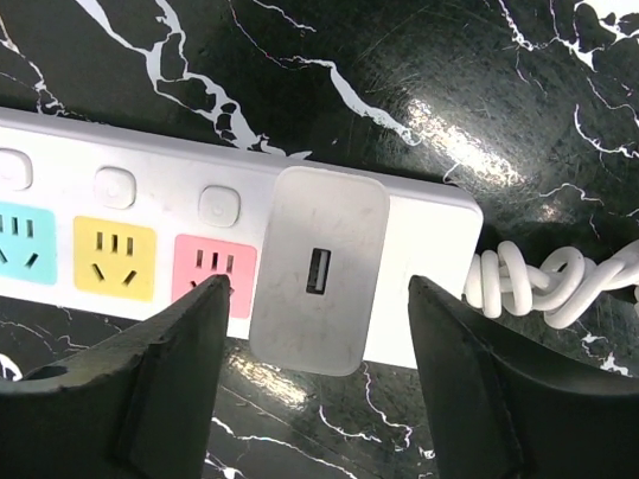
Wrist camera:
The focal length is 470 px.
(1) If the image were flipped vertically, which would be further left, the white power strip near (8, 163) or the white adapter plug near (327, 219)?
Solution: The white power strip
(2) Suppose the white adapter plug is pushed on its left side, camera view. Does it slide toward the white power strip?
Solution: No
